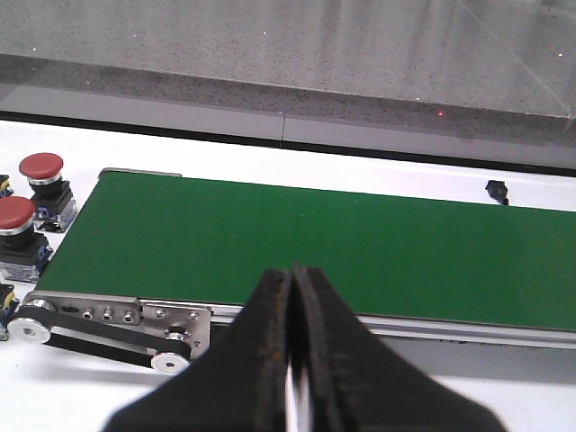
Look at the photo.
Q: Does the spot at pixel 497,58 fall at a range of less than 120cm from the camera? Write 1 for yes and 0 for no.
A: 1
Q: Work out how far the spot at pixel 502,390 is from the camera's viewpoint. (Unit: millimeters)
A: 371mm
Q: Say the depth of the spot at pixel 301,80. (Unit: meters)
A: 0.581m
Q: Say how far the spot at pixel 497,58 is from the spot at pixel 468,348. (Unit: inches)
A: 20.9in
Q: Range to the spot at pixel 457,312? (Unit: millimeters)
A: 341mm
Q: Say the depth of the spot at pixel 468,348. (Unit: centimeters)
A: 40.1cm
